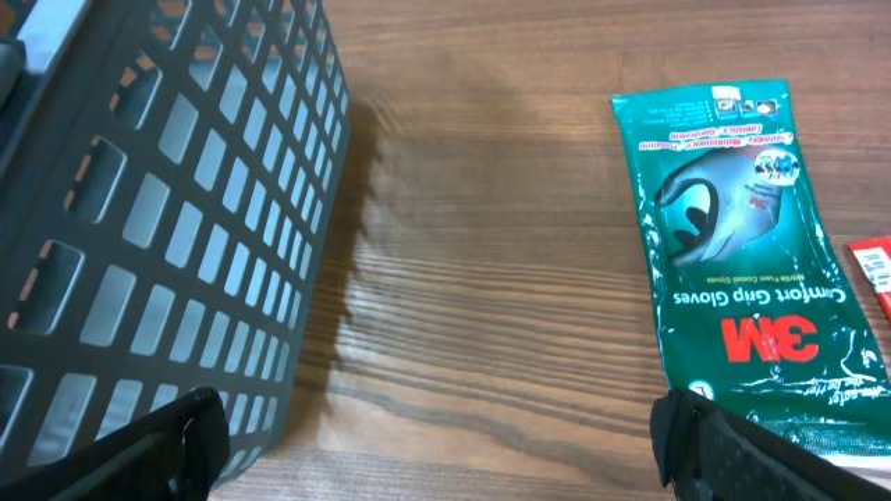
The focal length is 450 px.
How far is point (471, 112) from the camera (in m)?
0.42
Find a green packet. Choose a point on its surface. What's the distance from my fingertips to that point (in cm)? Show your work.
Where the fingertips would meet: at (442, 411), depth ≈ 9.5 cm
Green packet: at (769, 347), depth ≈ 30.1 cm
Ahead = object depth - fingertip depth = 30.1 - 9.5 = 20.6 cm
Right of the fingertips ≈ 21.7 cm
Down from the fingertips ≈ 3.1 cm
Straight-line distance = √(ahead² + right² + down²) = √(20.6² + 21.7² + 3.1²) = 30.1 cm
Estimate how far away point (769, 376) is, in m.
0.29
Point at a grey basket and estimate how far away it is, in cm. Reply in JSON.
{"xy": [174, 134], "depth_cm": 17.8}
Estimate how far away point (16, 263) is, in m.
0.12
